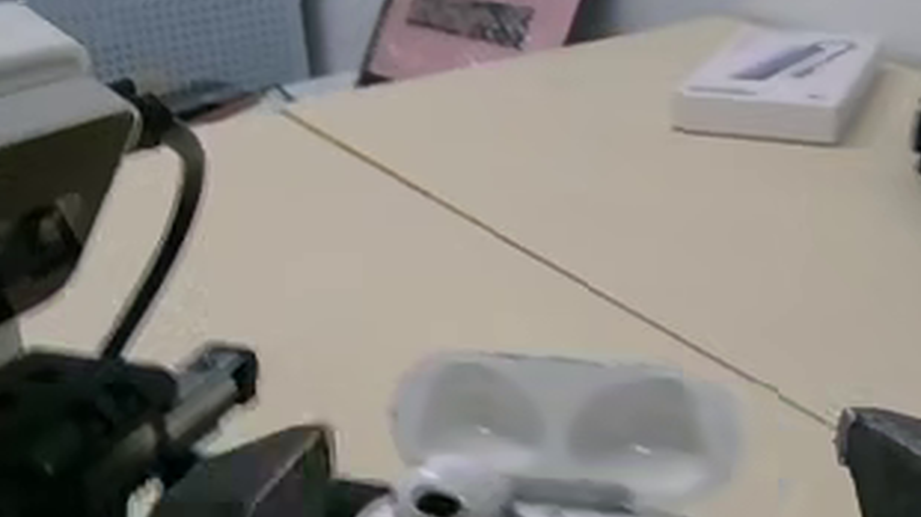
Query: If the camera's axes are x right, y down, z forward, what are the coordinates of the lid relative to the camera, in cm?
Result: (1.9, 1.1, 13.5)
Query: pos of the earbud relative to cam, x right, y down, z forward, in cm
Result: (-0.5, 2.0, 14.4)
